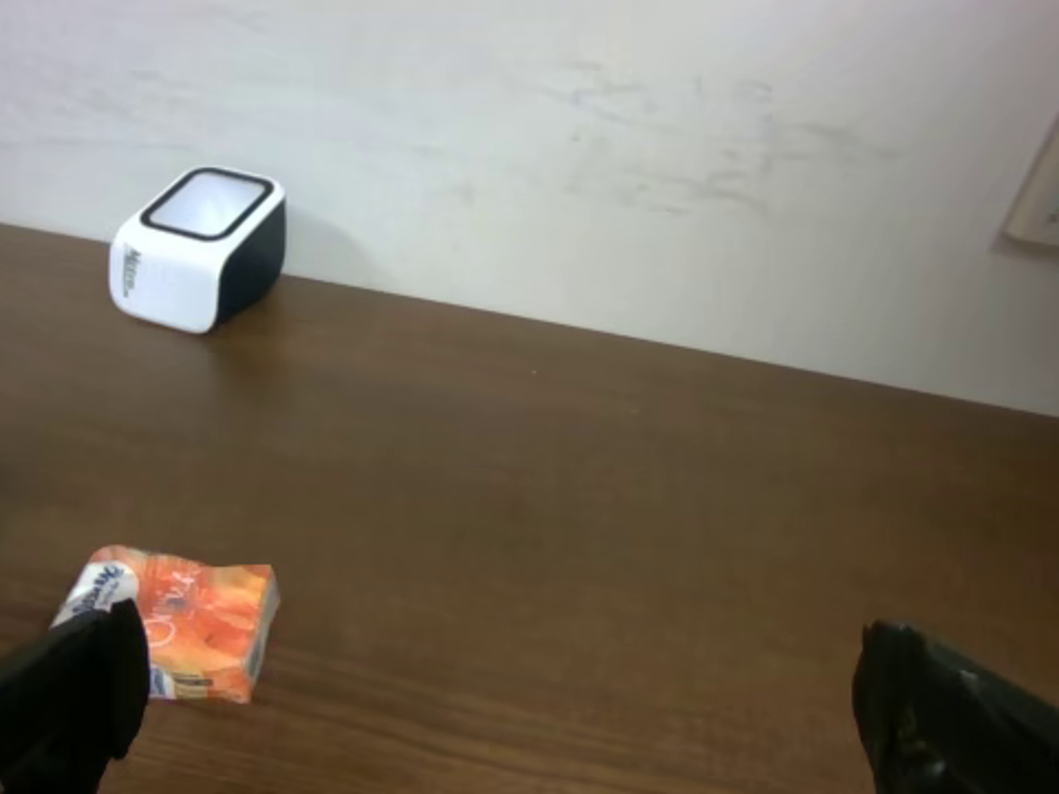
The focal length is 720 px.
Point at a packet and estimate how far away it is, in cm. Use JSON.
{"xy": [208, 605], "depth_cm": 27.6}
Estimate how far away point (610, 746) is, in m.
0.277
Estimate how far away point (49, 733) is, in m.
0.079
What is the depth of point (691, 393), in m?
0.550
